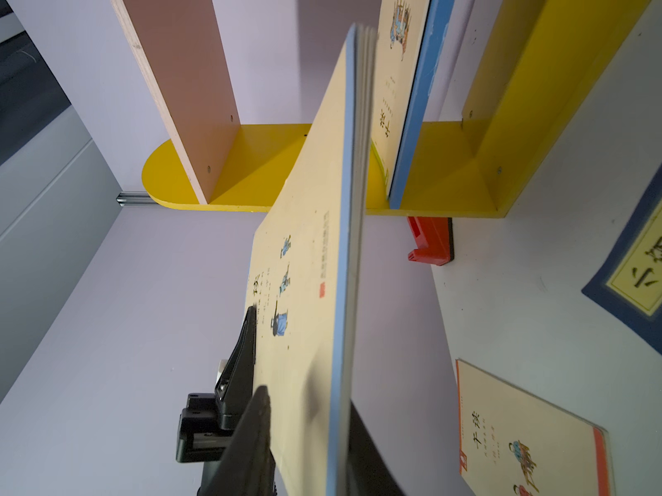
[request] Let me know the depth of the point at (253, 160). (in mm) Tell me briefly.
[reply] The point at (253, 160) sits about 436 millimeters away.
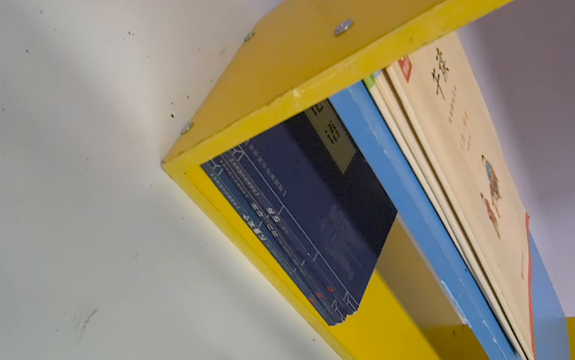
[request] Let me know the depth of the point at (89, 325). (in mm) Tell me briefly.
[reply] The point at (89, 325) sits about 218 millimeters away.
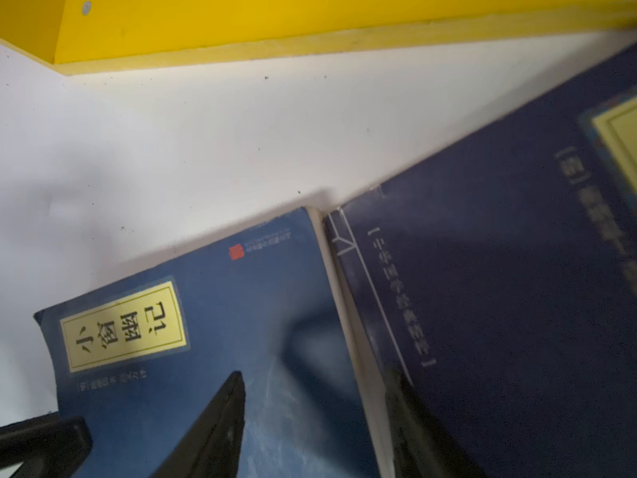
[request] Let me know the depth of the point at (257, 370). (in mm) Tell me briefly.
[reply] The point at (257, 370) sits about 121 millimeters away.
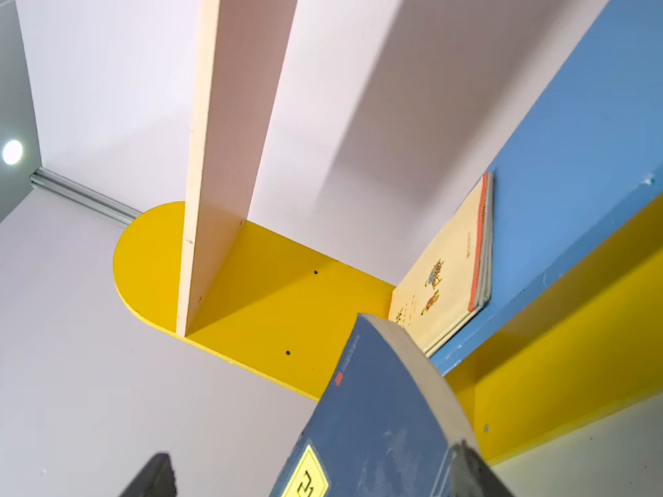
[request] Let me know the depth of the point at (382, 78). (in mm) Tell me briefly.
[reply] The point at (382, 78) sits about 648 millimeters away.
